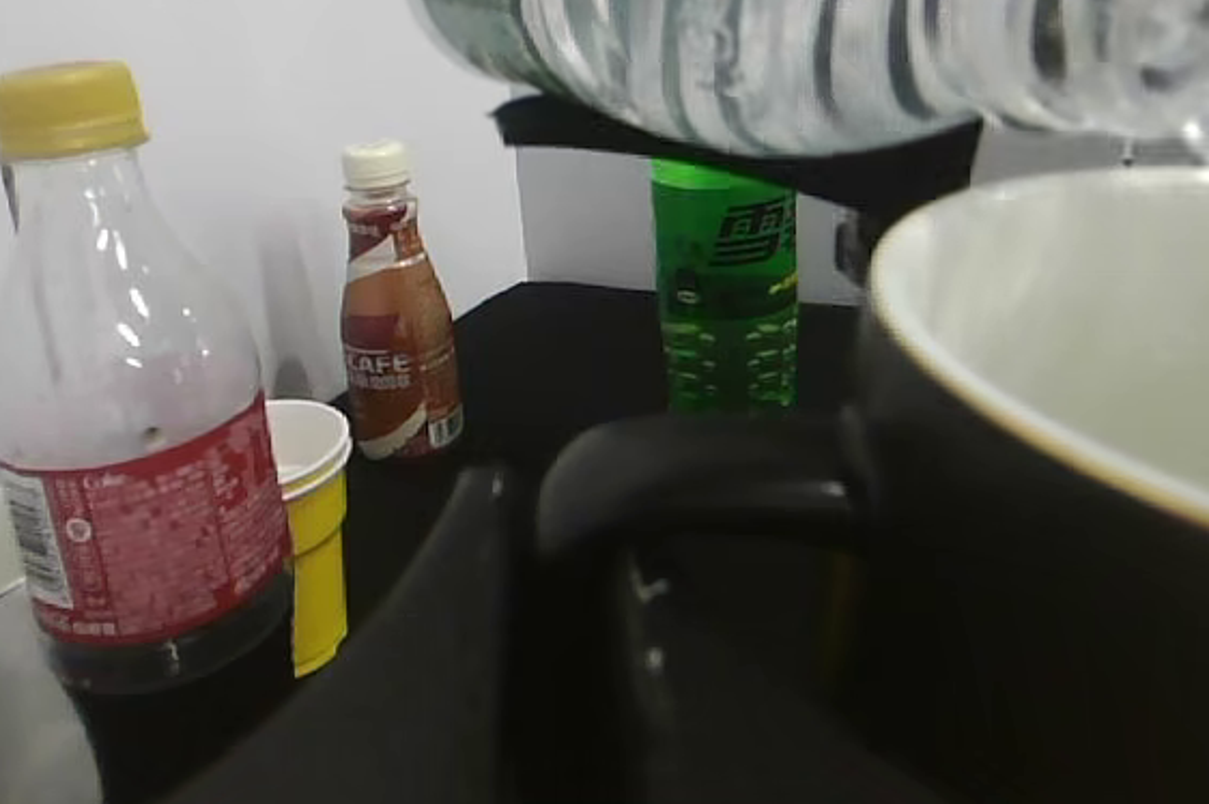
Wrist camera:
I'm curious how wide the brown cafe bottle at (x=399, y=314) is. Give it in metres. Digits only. 0.051
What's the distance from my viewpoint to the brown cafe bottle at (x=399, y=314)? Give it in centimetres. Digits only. 51.1
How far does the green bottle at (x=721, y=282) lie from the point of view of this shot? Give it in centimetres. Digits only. 45.6
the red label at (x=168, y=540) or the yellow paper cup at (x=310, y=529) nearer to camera red label
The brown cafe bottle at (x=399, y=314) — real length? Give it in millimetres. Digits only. 158
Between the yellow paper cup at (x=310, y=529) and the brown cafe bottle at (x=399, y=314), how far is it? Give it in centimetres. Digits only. 15.5
